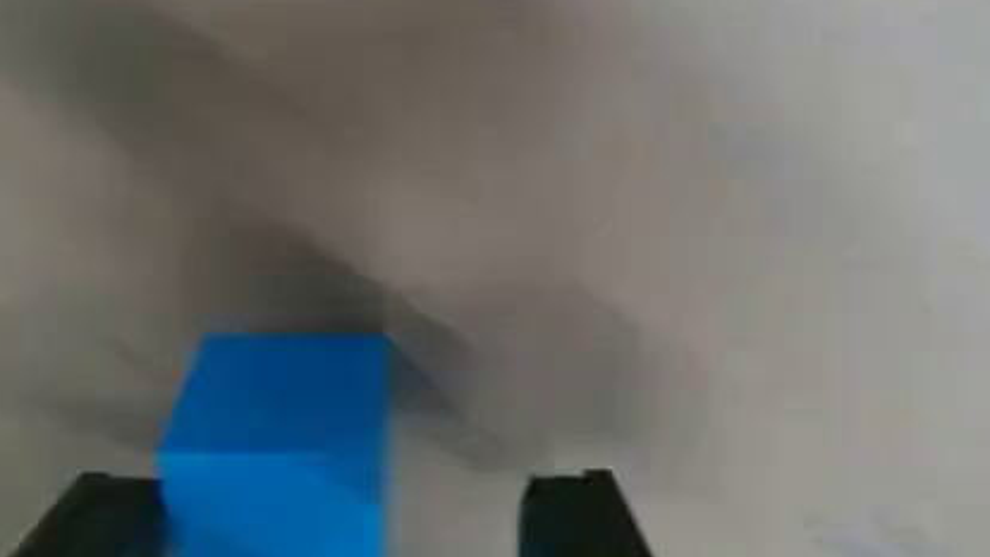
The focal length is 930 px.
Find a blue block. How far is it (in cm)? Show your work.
Pixel: (271, 455)
Edges: (158, 471), (383, 475)
Size in the image = √((383 − 158)² + (475 − 471)²) = 225 px
Physical size ≈ 3.3 cm
Distance = focal length × physical size ÷ size in the image = 930 × 3.3 ÷ 225 = 13.6 cm
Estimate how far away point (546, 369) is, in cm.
17.7
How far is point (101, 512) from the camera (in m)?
0.126
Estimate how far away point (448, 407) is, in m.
0.181
